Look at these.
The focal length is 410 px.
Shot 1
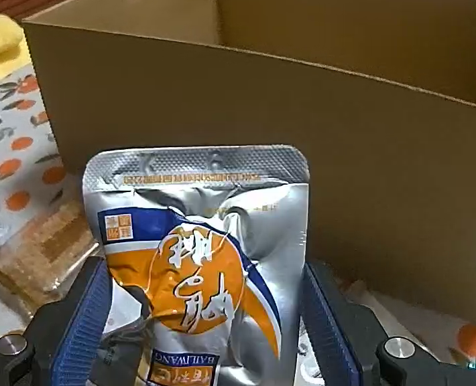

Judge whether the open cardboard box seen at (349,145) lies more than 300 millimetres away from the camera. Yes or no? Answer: no
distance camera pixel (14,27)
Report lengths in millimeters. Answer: 623 millimetres
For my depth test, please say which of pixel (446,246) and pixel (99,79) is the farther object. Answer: pixel (99,79)
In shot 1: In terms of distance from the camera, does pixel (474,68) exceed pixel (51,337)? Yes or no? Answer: yes
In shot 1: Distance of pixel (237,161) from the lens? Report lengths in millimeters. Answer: 121 millimetres
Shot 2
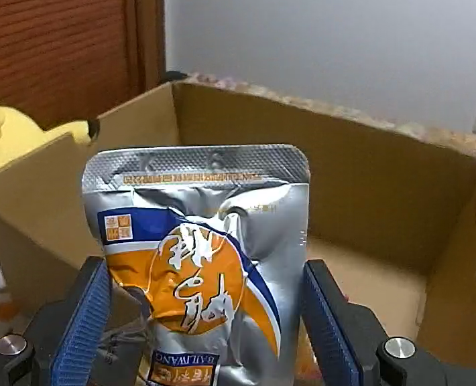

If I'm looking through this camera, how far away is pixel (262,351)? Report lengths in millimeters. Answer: 113 millimetres
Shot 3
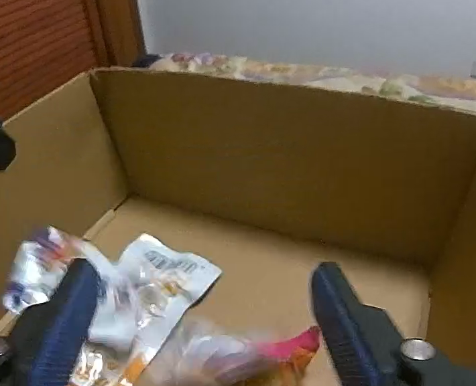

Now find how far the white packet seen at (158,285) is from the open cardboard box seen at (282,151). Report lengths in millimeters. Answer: 124 millimetres
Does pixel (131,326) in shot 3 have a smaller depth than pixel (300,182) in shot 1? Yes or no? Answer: no
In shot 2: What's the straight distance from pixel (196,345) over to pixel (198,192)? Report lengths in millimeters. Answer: 43 millimetres
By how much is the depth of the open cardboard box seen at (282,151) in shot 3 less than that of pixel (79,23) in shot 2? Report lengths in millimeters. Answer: 749 millimetres
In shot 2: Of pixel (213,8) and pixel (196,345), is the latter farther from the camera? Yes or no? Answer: no
